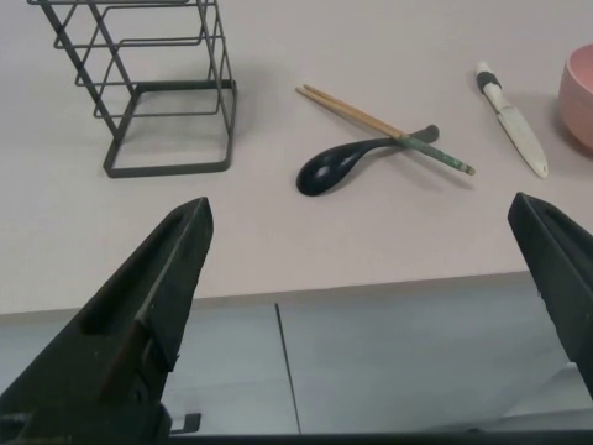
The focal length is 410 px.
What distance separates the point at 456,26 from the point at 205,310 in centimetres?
57.5

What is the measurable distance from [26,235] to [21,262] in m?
0.029

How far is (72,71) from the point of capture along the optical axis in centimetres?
53.8

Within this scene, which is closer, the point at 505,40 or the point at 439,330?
the point at 439,330

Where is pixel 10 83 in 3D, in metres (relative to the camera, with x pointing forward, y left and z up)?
(0.522, 0.344, 0.168)

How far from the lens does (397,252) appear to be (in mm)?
322

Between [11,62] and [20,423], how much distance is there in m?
0.636

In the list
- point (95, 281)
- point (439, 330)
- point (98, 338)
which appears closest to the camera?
point (98, 338)

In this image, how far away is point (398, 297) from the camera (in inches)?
13.64

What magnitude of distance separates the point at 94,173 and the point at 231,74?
211 millimetres

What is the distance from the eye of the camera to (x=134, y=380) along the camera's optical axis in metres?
0.080

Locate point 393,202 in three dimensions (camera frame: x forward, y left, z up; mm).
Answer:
(359, -88, 18)

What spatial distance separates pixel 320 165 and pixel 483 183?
158mm

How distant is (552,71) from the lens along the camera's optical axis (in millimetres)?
519

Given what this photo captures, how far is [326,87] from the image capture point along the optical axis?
19.41 inches

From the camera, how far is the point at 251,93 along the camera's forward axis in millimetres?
487

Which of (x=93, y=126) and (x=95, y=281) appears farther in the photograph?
(x=93, y=126)

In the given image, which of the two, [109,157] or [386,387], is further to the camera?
[386,387]

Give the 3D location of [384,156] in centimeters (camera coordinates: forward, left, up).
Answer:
(40.2, -8.9, 6.6)

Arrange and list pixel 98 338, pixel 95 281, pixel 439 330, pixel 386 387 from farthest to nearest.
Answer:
pixel 386 387
pixel 439 330
pixel 95 281
pixel 98 338

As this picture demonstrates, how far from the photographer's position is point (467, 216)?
345 mm

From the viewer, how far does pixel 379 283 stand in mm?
304

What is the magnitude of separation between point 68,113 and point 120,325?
0.466 meters
